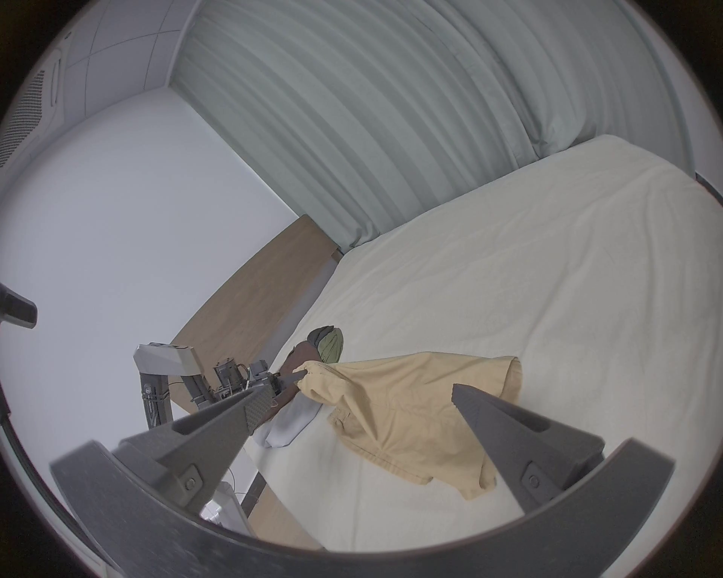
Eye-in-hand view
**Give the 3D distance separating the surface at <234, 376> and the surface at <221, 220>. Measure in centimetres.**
About 118.5 centimeters.

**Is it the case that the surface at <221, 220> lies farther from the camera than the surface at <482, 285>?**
Yes.

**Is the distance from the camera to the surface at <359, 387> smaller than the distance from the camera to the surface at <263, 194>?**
Yes.

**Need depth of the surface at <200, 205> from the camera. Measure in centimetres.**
About 101.9 centimeters.

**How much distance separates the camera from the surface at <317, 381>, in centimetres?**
About 40.8 centimeters.

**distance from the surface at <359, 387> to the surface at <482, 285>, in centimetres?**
About 39.6 centimeters.

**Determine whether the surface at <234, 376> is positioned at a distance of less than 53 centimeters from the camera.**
Yes.

